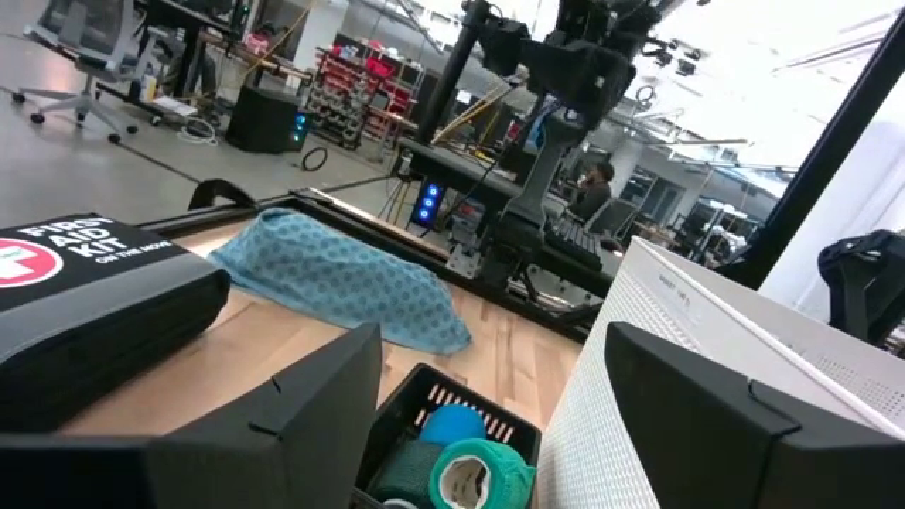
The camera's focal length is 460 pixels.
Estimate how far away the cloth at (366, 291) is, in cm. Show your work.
Real size: about 28.7 cm
Endpoints: (237, 235), (469, 337)
Size in pixels = sqrt((469 - 237)^2 + (337 - 235)^2) = 253 px
Distance from the camera = focal length * real size / size in pixels = 460 * 28.7 / 253 = 52.2 cm
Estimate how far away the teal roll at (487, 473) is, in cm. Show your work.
Real size: about 6.0 cm
Endpoints: (431, 473), (533, 473)
Size in pixels = 533 - 431 = 102 px
Distance from the camera = focal length * real size / size in pixels = 460 * 6.0 / 102 = 27.1 cm
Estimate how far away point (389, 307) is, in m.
0.51
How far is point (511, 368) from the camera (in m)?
0.57
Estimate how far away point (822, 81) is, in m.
4.07
